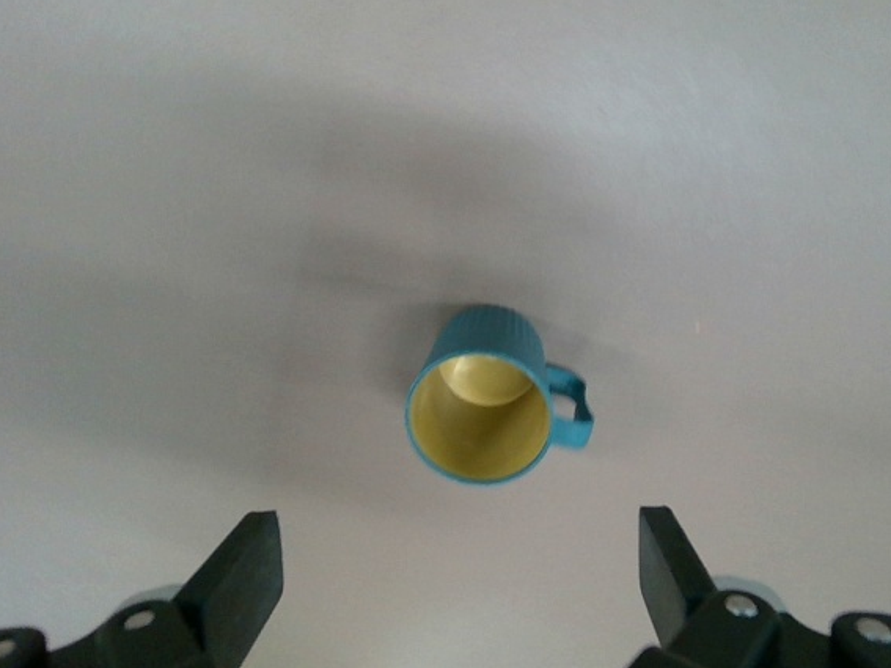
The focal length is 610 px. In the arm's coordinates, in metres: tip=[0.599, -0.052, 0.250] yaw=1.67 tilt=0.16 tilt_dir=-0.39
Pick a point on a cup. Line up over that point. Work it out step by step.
Cup: at (484, 422)
Going straight down, the gripper lands at: (508, 290)
Error right in the picture ≈ -0.015 m
Error up in the picture ≈ -0.085 m
Picture right, in the arm's axes = (cos(yaw), sin(yaw)) = (cos(1.67), sin(1.67)) = (-0.099, 0.995)
Picture up, in the arm's axes = (-sin(yaw), cos(yaw)) = (-0.995, -0.099)
Move = error right · picture right + error up · picture up = -0.015 · (-0.099, 0.995) + (-0.085) · (-0.995, -0.099) = (0.086, -0.007) m
New position = tip + move = (0.599, -0.052) + (0.086, -0.007) = (0.685, -0.059) m
Length of the move = √(0.086² + (-0.007)²) = 0.086 m
Lined up already (within 0.02 m)? 0.086 ≥ 0.02, so no
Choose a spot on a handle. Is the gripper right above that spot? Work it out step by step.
Handle: at (571, 433)
Going straight down, the gripper lands at: (508, 290)
Error right in the picture ≈ 0.039 m
Error up in the picture ≈ -0.063 m
Picture right, in the arm's axes = (cos(yaw), sin(yaw)) = (cos(1.67), sin(1.67)) = (-0.099, 0.995)
Picture up, in the arm's axes = (-sin(yaw), cos(yaw)) = (-0.995, -0.099)
Move = error right · picture right + error up · picture up = 0.039 · (-0.099, 0.995) + (-0.063) · (-0.995, -0.099) = (0.059, 0.045) m
New position = tip + move = (0.599, -0.052) + (0.059, 0.045) = (0.658, -0.007) m
Length of the move = √(0.059² + 0.045²) = 0.074 m
Lined up (within 0.02 m)? 0.074 ≥ 0.02, so no
